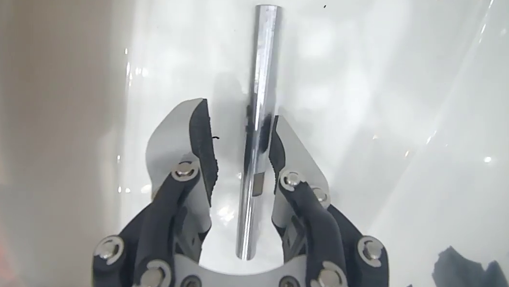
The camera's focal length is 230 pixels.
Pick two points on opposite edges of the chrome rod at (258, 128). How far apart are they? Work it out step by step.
Real size ≈ 15.5 cm
Opposite edges: (248, 260), (269, 4)
Apparent size = √((269 - 248)² + (260 - 4)²) = 257 px
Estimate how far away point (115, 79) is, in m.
0.136
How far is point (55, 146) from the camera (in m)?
0.114
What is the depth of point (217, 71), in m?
0.128
